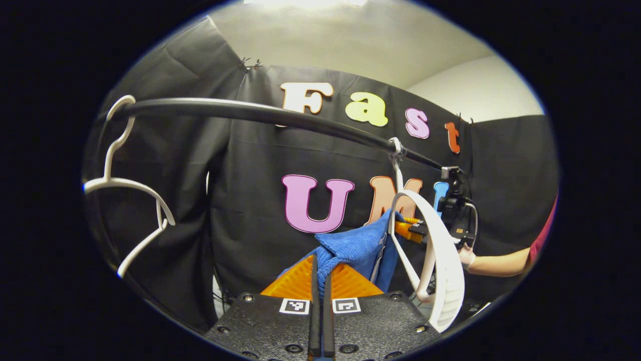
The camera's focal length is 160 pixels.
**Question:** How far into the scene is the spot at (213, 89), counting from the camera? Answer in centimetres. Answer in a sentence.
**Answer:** The spot at (213, 89) sits about 45.6 cm away.

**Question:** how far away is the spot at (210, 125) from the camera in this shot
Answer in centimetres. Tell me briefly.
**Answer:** Around 51.2 cm.

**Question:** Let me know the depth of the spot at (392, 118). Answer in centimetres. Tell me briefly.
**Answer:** Close to 74.5 cm.

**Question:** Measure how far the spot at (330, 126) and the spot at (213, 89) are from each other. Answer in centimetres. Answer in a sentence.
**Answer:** My estimate is 68.1 cm.

